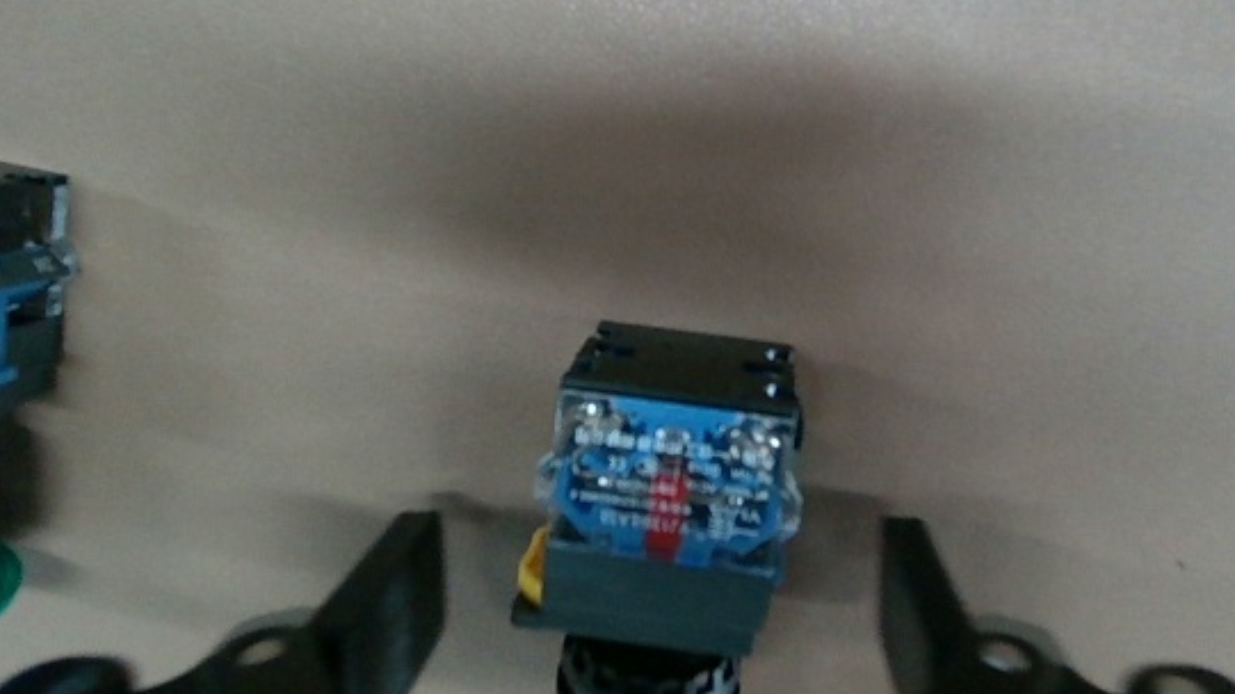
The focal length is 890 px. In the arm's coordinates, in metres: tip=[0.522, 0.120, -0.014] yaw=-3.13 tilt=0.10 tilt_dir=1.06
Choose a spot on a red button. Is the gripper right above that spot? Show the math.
Red button: at (665, 512)
Where the gripper would land: (668, 551)
Gap right in the picture ≈ 0.004 m
Gap up in the picture ≈ 0.028 m
Picture right, in the arm's axes = (cos(yaw), sin(yaw)) = (cos(-3.13), sin(-3.13)) = (-1.000, -0.012)
Picture up, in the arm's axes = (-sin(yaw), cos(yaw)) = (0.012, -1.000)
Move = gap right × picture right + gap up × picture up = 0.004 × (-1.000, -0.012) + 0.028 × (0.012, -1.000) = (-0.004, -0.028) m
Target = tip + move = (0.522, 0.120) + (-0.004, -0.028) = (0.518, 0.092) m
Distance to move = √((-0.004)² + (-0.028)²) = 0.028 m
Lined up (within 0.02 m)? 0.028 ≥ 0.02, so no
